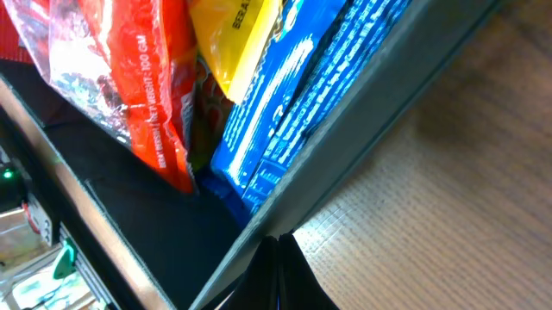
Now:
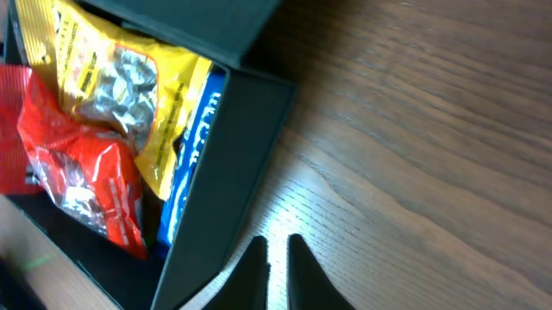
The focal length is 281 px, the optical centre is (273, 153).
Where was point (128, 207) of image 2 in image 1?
[171, 104]
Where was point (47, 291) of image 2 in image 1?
[74, 192]
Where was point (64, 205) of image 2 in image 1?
[55, 80]
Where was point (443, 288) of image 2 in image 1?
out of view
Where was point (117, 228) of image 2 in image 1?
[149, 139]
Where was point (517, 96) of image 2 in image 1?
out of view
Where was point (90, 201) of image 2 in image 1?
[102, 81]
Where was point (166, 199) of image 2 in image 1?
[241, 101]
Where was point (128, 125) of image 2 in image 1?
out of view
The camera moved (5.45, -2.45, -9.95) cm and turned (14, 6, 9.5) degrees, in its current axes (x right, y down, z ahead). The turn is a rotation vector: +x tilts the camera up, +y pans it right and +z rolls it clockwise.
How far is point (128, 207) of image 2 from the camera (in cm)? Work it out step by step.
Match in image 1: (171, 104)
Lens distortion: small
Without the rotation = (171, 104) rotated by (-14, -6, -9.5) degrees = (136, 193)
Parallax in y = 193 - 207 = -14 px
Pixels from centre = 193 - 153 = 40 px
Depth = (focal length * move down - pixels from centre * move ahead) / parallax = (281 * (-2.45) - 40 * (-9.95)) / (-14) = (-688.45 - (-398)) / (-14) = -290.45 / (-14) = 20.7 cm
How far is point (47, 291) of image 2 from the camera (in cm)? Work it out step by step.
Match in image 1: (74, 192)
Lens distortion: small
Without the rotation = (74, 192) rotated by (-14, -6, -9.5) degrees = (23, 315)
Parallax in x = 23 - 47 = -24 px
Pixels from centre = 23 - 273 = -250 px
Depth = (focal length * move right - pixels from centre * move ahead) / parallax = (281 * 5.45 - (-250) * (-9.95)) / (-24) = (1531.45 - 2487.5) / (-24) = -956.05 / (-24) = 39.8 cm
